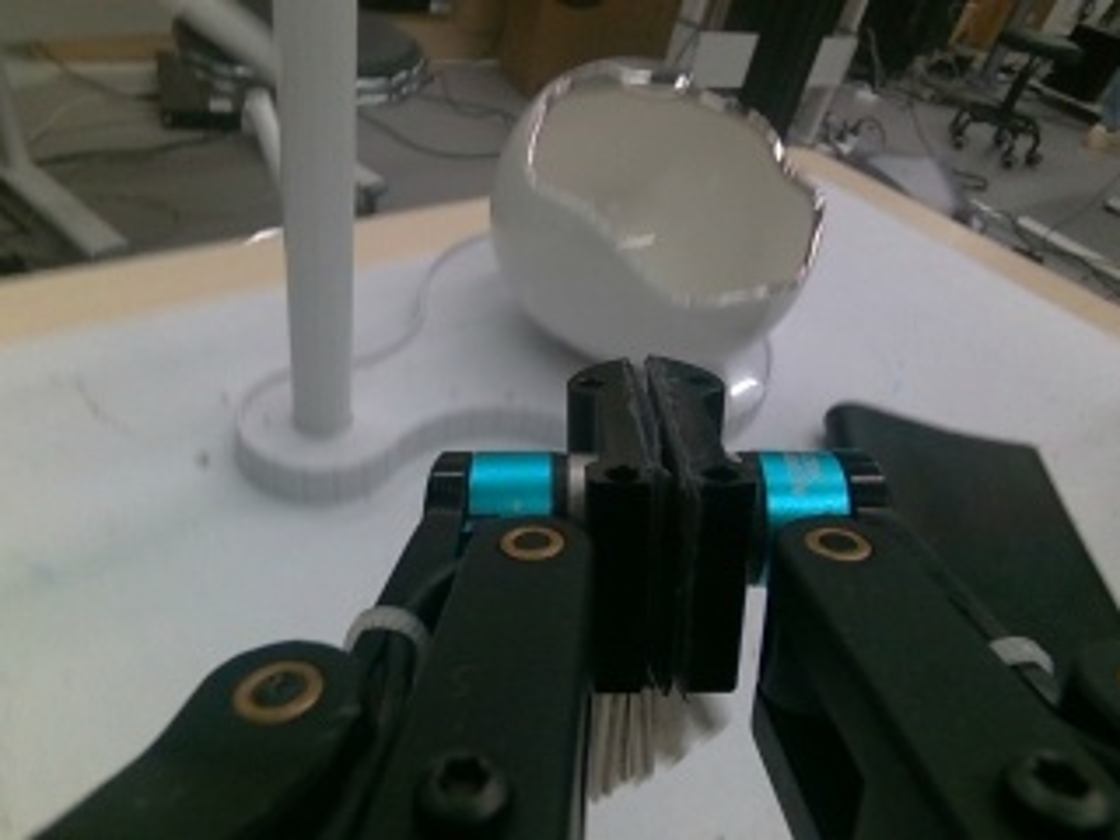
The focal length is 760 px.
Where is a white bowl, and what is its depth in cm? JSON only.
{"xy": [656, 201], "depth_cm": 36.5}
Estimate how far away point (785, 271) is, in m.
0.316
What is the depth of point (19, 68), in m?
1.971
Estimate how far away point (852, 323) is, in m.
0.435
